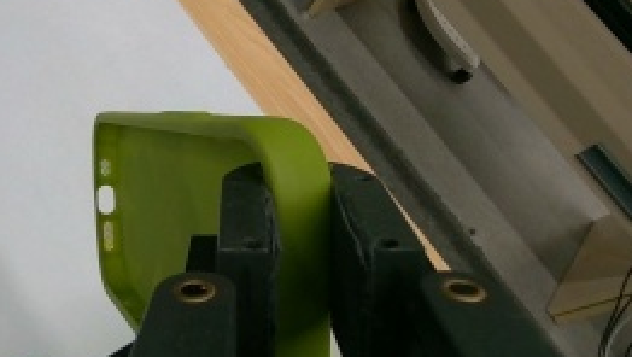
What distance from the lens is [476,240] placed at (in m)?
1.61

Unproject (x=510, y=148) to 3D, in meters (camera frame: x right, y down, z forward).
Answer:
(0.677, -0.107, 1.953)

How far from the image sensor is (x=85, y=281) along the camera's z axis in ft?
1.07

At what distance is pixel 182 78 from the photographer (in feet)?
1.48

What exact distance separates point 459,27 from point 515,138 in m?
0.71

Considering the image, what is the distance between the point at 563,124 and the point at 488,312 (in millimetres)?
1454

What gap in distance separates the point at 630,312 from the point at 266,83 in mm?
1341

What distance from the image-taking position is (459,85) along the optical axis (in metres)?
1.98

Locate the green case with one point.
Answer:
(155, 196)

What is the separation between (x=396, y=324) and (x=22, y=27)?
0.42 m

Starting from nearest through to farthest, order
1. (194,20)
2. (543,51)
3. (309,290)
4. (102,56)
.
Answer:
(309,290)
(102,56)
(194,20)
(543,51)

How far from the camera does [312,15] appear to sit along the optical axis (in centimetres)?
168.1

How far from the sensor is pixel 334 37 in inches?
67.39

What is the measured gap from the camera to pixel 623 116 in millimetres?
1301

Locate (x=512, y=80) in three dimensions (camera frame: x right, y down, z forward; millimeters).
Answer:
(499, -252, 1420)

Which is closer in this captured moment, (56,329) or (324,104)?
(56,329)

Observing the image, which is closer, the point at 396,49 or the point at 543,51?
the point at 543,51

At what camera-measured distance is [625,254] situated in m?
1.60
